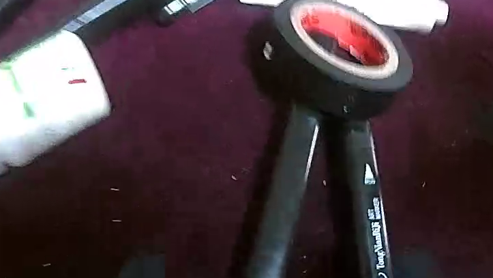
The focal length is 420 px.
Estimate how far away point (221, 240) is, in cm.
14.9
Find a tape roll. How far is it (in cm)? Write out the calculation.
Location: (333, 61)
Edge pixels: (271, 34), (405, 87)
Size in the image = sqrt((405 - 271)**2 + (87 - 34)**2) = 144 px
Physical size ~ 5.9 cm
Depth = focal length * physical size / size in the image = 420 * 5.9 / 144 = 17.2 cm
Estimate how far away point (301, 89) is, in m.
0.164
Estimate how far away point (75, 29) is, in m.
0.146
